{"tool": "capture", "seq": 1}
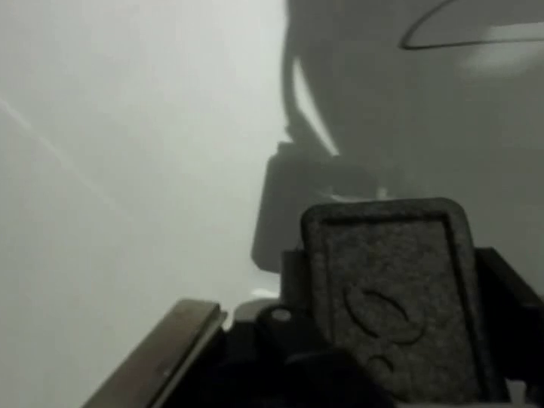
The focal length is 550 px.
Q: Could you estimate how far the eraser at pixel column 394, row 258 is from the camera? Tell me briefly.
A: The eraser at pixel column 394, row 258 sits about 16.1cm away.
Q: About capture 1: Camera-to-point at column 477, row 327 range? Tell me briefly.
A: I'd estimate 14.6cm.
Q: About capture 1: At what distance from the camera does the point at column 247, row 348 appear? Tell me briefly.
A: Maybe 11.8cm.
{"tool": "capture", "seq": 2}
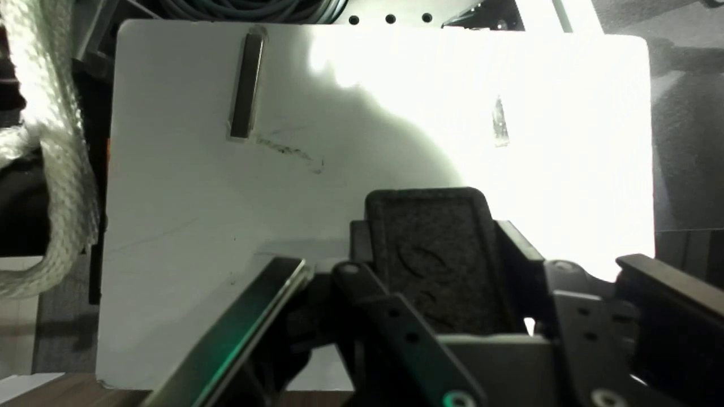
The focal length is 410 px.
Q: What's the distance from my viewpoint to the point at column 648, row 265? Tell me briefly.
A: About 12.2cm from the camera.
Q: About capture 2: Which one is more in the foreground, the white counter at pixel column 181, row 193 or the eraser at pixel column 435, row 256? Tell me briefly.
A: Closer: the eraser
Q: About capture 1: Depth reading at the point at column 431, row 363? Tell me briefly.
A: Close to 14.4cm.
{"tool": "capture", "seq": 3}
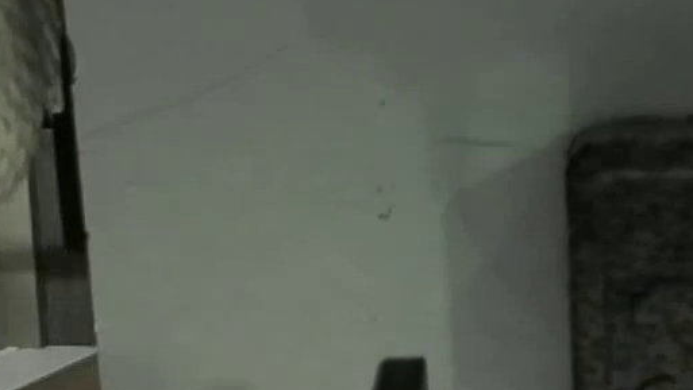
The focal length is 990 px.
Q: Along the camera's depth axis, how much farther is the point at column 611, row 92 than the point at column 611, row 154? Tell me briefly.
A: The point at column 611, row 92 is 2.6cm farther back.
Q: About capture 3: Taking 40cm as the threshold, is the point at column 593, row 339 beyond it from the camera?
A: no
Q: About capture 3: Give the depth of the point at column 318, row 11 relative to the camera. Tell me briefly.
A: About 21.0cm from the camera.
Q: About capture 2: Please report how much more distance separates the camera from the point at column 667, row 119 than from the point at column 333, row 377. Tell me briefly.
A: 8.3cm, approximately.
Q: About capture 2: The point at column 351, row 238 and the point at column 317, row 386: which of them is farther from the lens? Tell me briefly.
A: That's the point at column 317, row 386.
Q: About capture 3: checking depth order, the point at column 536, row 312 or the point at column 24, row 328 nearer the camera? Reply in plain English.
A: The point at column 536, row 312, by the look of it.
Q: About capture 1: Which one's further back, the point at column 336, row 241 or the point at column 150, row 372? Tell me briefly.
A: The point at column 336, row 241 is more distant.
